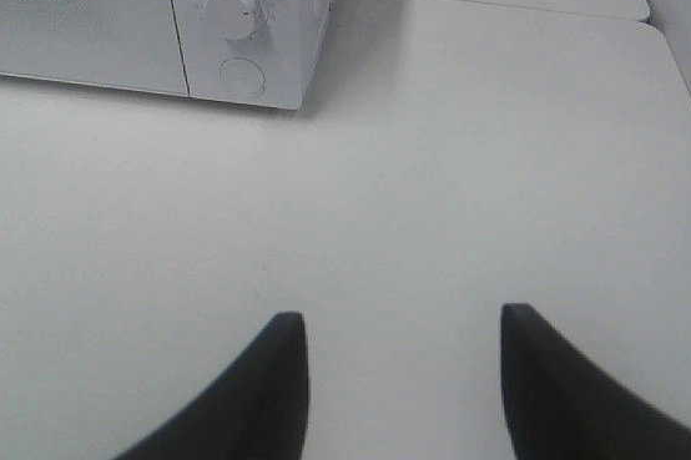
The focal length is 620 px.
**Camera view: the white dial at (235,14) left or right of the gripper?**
left

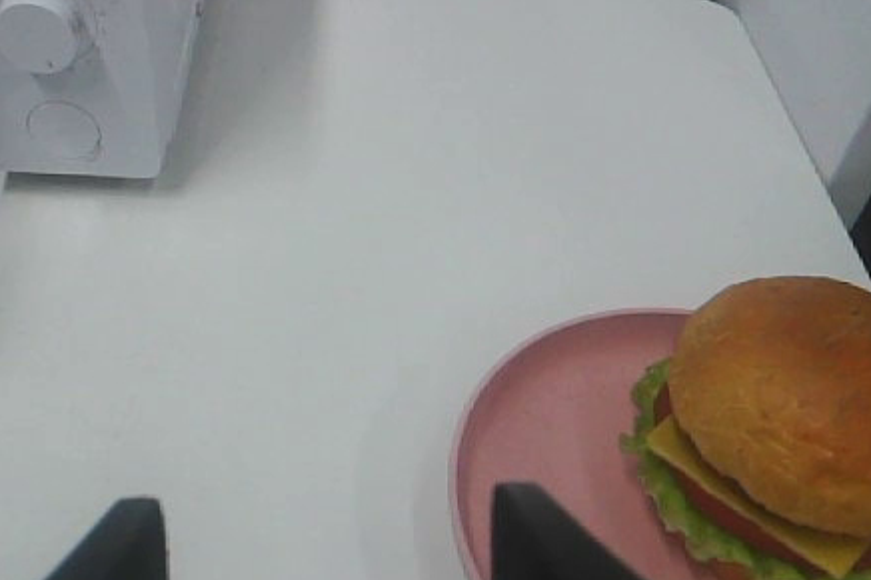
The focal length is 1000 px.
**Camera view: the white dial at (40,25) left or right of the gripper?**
left

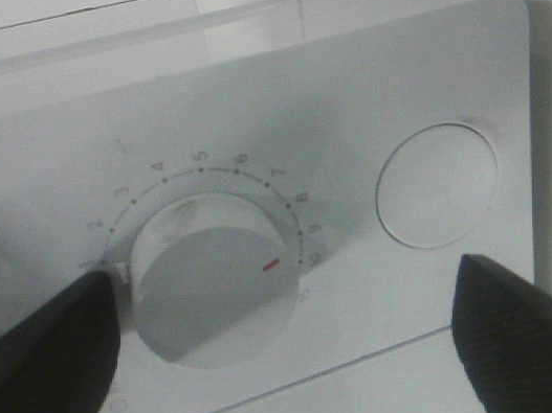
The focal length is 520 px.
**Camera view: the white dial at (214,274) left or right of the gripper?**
left

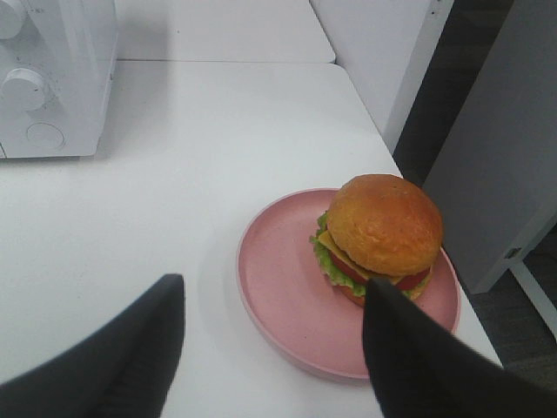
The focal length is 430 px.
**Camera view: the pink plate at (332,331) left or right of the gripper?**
right

